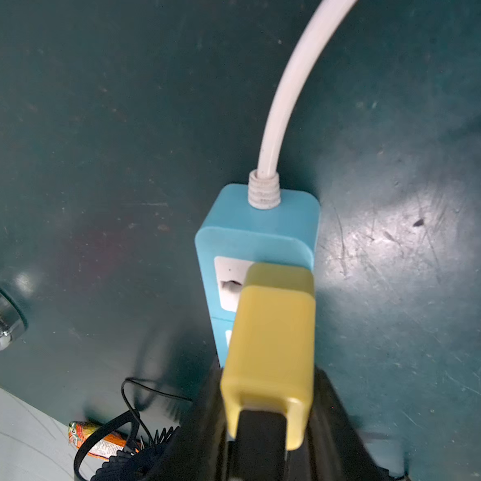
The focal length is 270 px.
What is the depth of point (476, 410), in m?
0.180
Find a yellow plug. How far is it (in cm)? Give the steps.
Location: (269, 367)
Edges: (262, 410), (294, 266)
Size in the image = sqrt((294 - 262)**2 + (410 - 266)**2) = 148 px
Physical size ~ 4.2 cm
Distance from the camera = focal length * physical size / size in the image = 270 * 4.2 / 148 = 7.7 cm
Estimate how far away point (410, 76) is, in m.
0.090
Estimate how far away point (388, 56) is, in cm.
8.8
